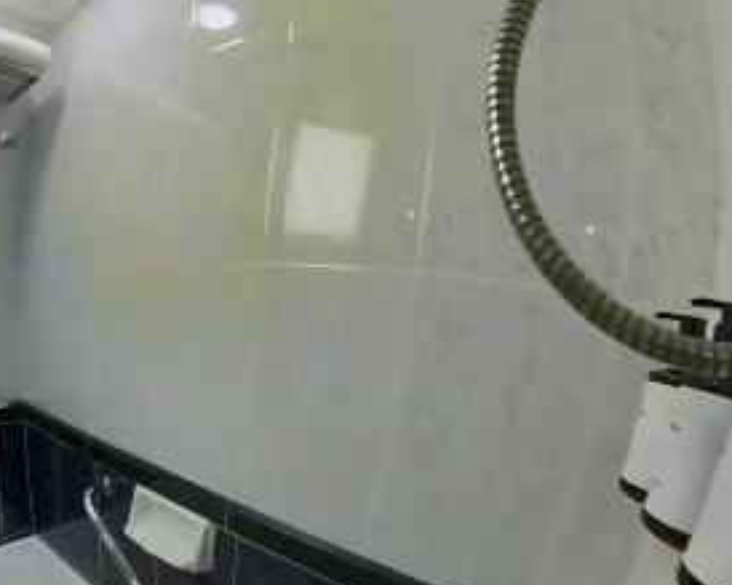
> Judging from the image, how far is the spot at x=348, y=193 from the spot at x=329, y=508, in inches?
17.6
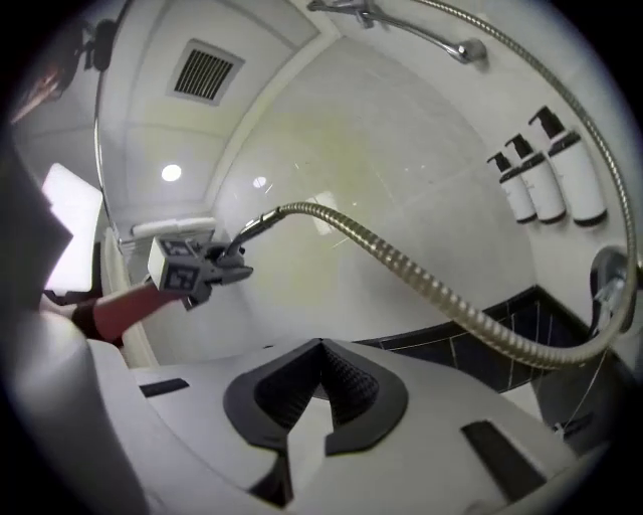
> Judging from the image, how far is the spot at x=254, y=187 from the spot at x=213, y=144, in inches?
16.0
